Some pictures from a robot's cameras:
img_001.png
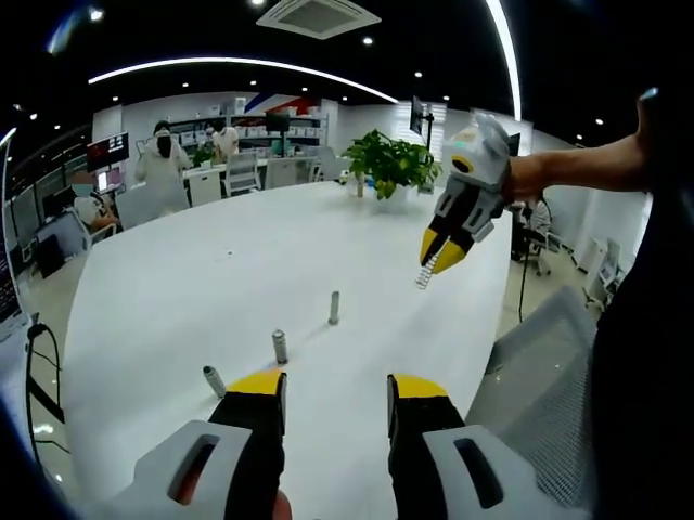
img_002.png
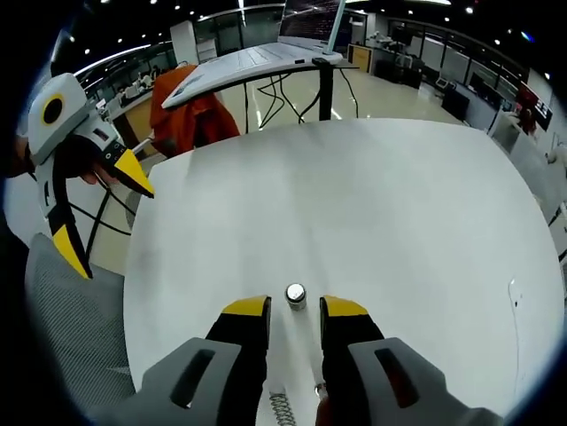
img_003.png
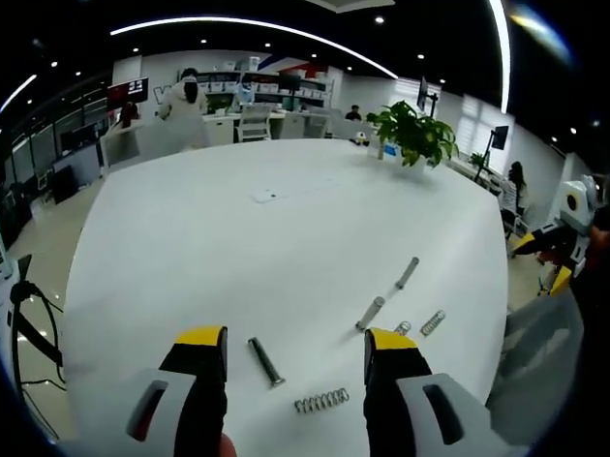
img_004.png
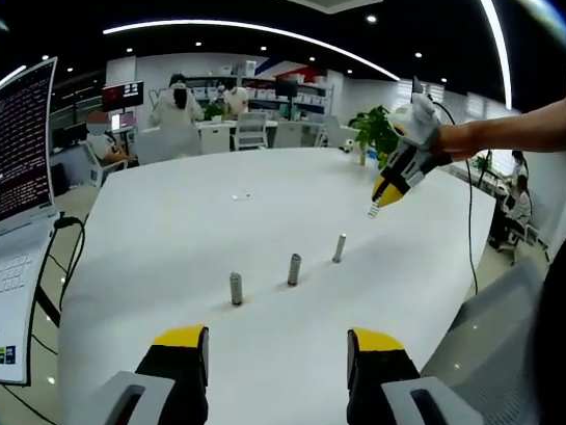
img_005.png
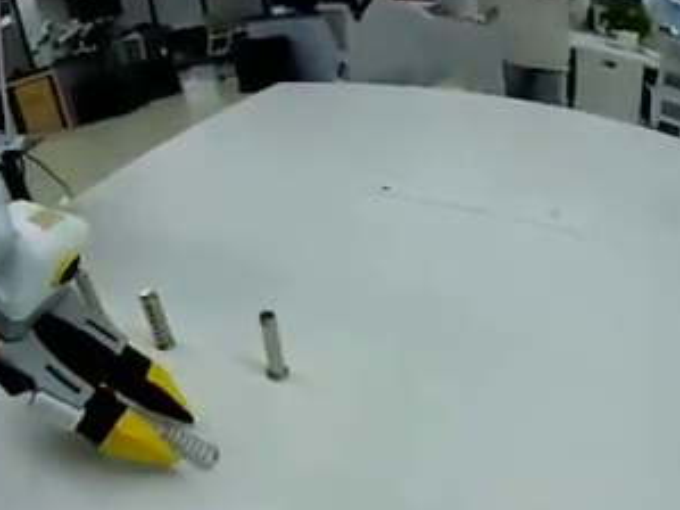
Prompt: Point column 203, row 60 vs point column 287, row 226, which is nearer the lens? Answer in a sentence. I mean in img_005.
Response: Point column 203, row 60 and point column 287, row 226 differ in depth, and the closer of them is point column 287, row 226.

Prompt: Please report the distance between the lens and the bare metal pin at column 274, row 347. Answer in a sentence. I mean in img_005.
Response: As far as I can tell, the bare metal pin at column 274, row 347 is 337 mm from the camera.

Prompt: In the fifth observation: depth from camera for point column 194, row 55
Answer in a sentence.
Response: Relative to the camera, point column 194, row 55 sits at a depth of 5185 mm.

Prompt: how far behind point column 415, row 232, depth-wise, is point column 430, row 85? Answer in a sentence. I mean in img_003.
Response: From the viewpoint, point column 430, row 85 is farther than point column 415, row 232 by approximately 3499 mm.

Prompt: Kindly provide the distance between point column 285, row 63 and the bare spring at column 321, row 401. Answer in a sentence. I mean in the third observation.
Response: The distance separating point column 285, row 63 and the bare spring at column 321, row 401 is roughly 6841 mm.

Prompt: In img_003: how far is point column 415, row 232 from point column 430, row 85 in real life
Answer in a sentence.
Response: Point column 430, row 85 and point column 415, row 232 sit about 6325 mm from each other.

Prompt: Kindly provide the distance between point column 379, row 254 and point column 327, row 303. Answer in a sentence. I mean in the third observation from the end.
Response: The Euclidean distance from point column 379, row 254 to point column 327, row 303 measures 152 mm.

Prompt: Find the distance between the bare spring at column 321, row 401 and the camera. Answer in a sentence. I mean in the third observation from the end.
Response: The depth at the bare spring at column 321, row 401 is 147 mm.

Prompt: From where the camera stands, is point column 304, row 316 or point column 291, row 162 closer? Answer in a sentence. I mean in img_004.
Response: Depth-wise, of point column 304, row 316 and point column 291, row 162, the nearer is point column 304, row 316.

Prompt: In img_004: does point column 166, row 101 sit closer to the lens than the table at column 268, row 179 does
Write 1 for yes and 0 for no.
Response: 0

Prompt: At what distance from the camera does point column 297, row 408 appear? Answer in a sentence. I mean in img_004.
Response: As far as I can tell, point column 297, row 408 is 163 mm from the camera.

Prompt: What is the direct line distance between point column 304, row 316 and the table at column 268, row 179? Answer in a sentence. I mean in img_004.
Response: Point column 304, row 316 and the table at column 268, row 179 sit about 575 mm from each other.

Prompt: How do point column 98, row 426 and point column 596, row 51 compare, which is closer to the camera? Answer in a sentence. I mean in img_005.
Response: Between point column 98, row 426 and point column 596, row 51, the lens is nearest to point column 98, row 426.

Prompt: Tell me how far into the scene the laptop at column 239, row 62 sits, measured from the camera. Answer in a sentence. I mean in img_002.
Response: Along the camera's viewing axis, the laptop at column 239, row 62 is 229 mm out.

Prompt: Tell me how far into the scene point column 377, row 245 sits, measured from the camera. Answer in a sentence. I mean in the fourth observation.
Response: Along the camera's viewing axis, point column 377, row 245 is 457 mm out.

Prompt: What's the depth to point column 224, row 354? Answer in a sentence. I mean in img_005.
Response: As far as I can tell, point column 224, row 354 is 378 mm from the camera.

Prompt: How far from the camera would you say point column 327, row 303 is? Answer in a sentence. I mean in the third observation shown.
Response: The z-distance from the camera to point column 327, row 303 is 253 mm.

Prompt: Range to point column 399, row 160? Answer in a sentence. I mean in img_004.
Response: The distance from the camera to point column 399, row 160 is 342 mm.

